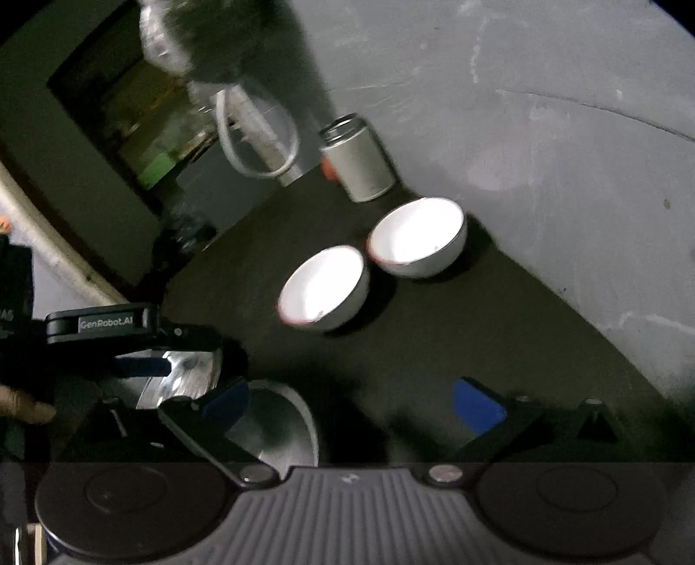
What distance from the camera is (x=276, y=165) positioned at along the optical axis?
0.821 metres

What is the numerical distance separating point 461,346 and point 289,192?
1.565 ft

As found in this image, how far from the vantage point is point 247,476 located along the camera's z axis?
53mm

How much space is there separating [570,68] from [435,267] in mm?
173

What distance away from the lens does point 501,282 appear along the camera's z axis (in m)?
0.225

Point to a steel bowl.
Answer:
[282,426]

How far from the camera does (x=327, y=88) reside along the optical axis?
0.378m

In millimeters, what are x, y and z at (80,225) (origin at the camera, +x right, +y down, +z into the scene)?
(-1538, -430, 1294)

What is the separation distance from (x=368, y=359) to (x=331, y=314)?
0.044 m

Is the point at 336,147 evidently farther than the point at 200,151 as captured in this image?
No

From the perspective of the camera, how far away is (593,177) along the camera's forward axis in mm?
105

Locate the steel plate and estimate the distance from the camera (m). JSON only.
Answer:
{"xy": [183, 377], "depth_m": 0.341}

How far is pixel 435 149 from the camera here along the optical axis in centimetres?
24.5

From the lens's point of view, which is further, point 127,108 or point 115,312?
point 127,108

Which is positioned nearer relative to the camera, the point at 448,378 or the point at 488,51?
the point at 488,51

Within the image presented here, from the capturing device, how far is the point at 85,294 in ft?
2.540

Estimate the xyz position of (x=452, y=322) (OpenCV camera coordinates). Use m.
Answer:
(0.073, 0.015, 0.225)

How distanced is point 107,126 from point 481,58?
221.7 cm

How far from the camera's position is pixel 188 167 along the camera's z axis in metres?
1.013
